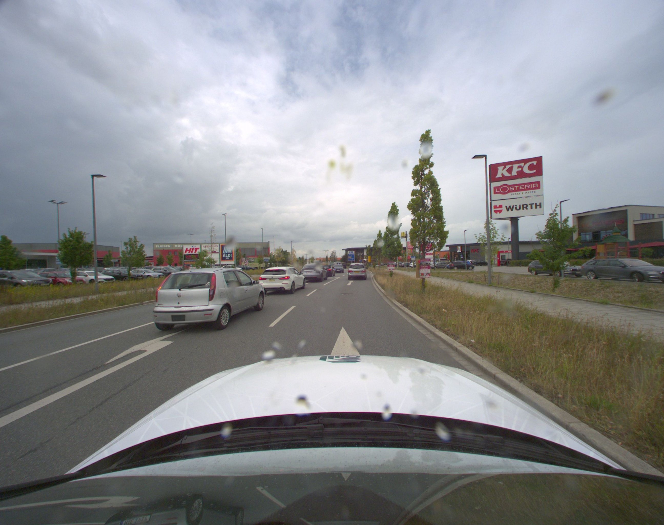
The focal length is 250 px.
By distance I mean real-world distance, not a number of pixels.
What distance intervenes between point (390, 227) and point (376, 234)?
21.1 meters

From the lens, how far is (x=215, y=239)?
1187 inches

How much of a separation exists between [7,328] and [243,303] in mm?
6716

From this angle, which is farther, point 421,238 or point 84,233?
point 84,233

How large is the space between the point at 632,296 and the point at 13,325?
85.1 feet

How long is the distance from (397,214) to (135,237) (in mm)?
26807

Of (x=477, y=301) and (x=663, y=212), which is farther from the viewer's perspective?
(x=663, y=212)

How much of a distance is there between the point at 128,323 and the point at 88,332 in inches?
34.1

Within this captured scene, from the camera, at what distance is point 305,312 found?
314 inches

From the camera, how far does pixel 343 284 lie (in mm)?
18854

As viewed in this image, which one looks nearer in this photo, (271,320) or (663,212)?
(271,320)

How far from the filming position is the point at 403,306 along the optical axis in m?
8.19

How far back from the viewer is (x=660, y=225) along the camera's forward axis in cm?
3764

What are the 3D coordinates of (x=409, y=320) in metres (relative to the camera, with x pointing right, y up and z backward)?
(1.95, -1.56, -6.66)

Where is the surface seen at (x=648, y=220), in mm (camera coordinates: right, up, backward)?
(48491, 6271, -38597)

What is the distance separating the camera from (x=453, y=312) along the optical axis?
646cm

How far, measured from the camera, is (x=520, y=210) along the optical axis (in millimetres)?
45669

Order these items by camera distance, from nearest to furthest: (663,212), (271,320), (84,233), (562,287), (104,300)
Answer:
1. (271,320)
2. (104,300)
3. (562,287)
4. (84,233)
5. (663,212)

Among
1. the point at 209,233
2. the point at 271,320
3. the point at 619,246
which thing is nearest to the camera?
the point at 271,320

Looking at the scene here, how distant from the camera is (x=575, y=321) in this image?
514 cm

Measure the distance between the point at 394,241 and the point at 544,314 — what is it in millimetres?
16024

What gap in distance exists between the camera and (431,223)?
35.1ft

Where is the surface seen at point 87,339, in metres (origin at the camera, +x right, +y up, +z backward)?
(-5.59, -1.73, -5.58)
